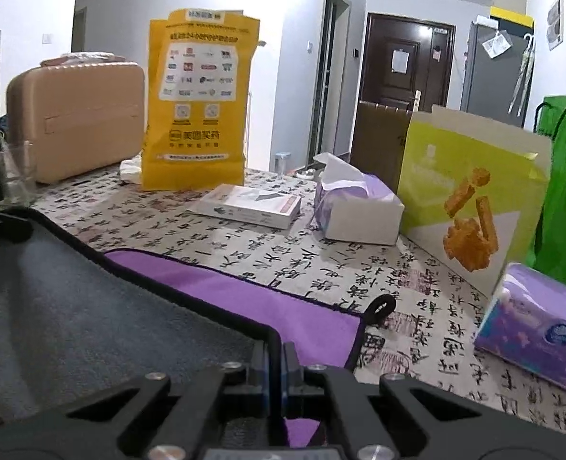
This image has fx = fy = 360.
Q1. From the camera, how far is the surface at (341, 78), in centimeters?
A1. Approximately 399 centimetres.

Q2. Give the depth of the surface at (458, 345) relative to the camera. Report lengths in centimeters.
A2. Approximately 28 centimetres.

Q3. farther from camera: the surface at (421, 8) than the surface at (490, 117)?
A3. Yes.

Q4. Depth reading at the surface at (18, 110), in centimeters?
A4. Approximately 50 centimetres.

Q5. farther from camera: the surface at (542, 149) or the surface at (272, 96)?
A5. The surface at (272, 96).

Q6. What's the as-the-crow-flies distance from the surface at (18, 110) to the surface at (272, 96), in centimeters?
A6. Approximately 250 centimetres.

